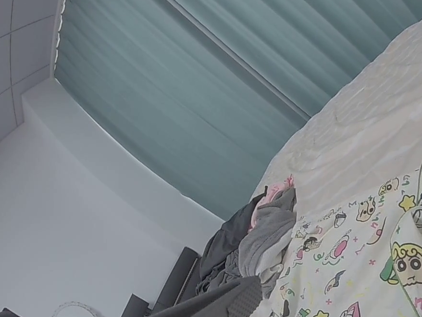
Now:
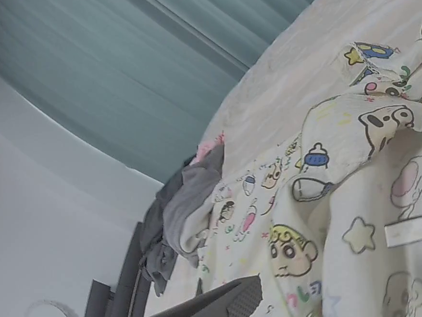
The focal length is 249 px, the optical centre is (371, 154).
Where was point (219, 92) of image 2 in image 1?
[279, 135]
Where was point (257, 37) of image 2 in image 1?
[317, 87]
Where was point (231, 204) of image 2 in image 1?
[315, 238]
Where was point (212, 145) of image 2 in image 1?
[282, 187]
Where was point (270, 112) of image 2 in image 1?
[347, 164]
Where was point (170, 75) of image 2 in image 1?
[234, 116]
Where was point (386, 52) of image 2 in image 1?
out of view
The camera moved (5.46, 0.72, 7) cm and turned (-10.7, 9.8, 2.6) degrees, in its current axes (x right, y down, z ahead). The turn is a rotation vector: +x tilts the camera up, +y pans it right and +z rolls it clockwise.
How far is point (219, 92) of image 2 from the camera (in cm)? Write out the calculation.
Match in image 1: (279, 135)
Lens distortion: too large to triangulate
Estimated depth ≈ 156.6 cm
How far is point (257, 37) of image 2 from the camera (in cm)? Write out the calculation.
Match in image 1: (317, 87)
Lens distortion: too large to triangulate
Estimated depth ≈ 135.3 cm
